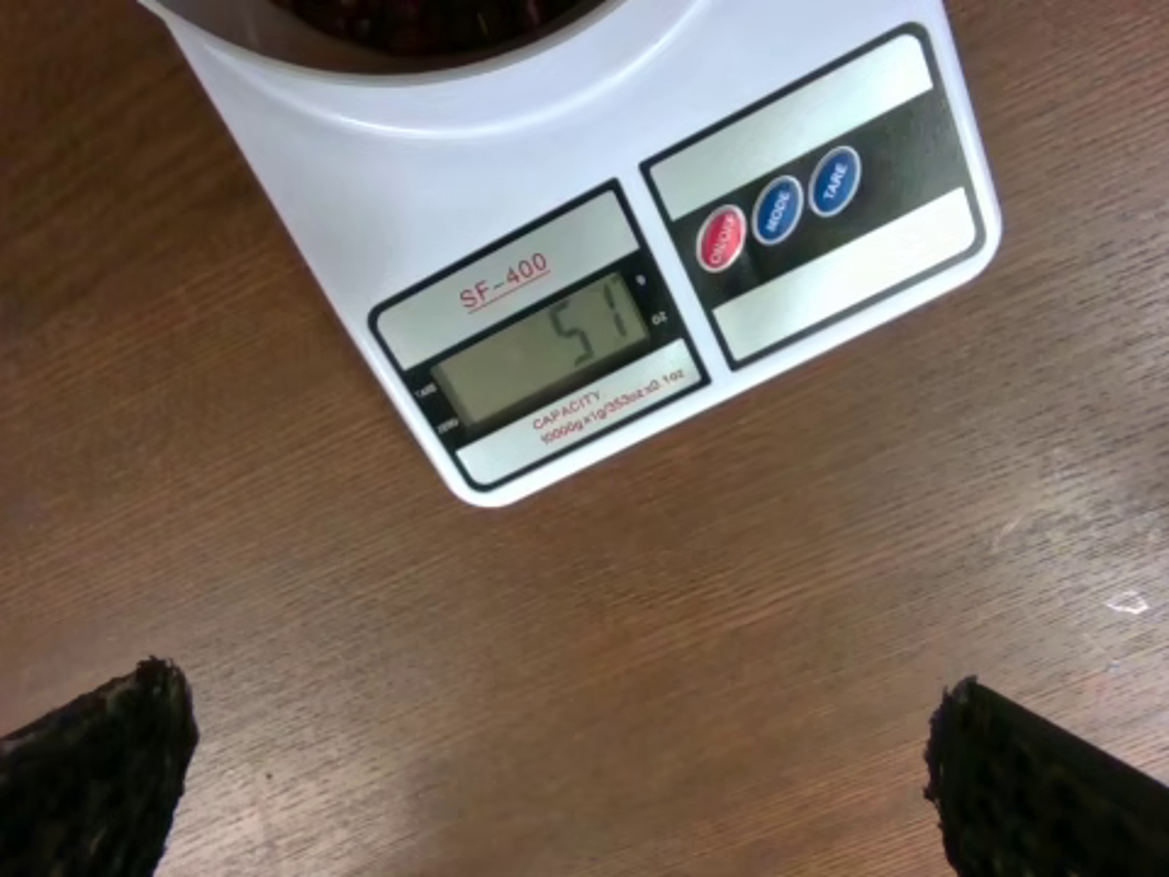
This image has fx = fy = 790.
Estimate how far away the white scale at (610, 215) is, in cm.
18.9
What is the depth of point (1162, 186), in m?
0.200
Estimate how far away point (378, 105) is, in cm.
16.6
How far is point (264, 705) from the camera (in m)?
0.246
